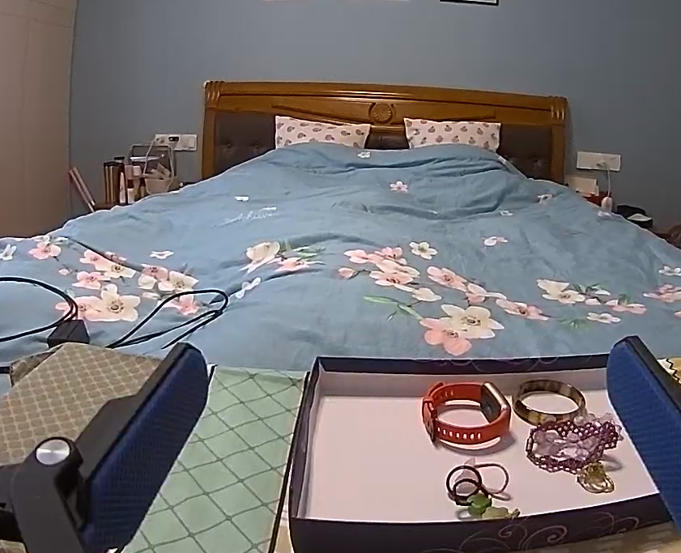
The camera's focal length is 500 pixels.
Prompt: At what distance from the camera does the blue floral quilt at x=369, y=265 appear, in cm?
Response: 85.8 centimetres

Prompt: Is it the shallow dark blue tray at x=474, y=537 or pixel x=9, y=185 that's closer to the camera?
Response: The shallow dark blue tray at x=474, y=537

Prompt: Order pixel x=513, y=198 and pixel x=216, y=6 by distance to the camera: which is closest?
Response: Pixel x=513, y=198

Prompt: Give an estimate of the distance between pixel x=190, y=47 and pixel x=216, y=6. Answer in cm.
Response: 25.4 centimetres

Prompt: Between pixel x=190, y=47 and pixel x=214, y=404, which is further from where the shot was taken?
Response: Pixel x=190, y=47

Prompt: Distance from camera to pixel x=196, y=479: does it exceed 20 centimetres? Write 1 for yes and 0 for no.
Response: 1

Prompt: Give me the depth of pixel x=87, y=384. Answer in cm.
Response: 39.1 centimetres

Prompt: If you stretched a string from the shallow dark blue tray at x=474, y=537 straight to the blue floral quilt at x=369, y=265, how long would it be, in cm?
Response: 64.4 centimetres

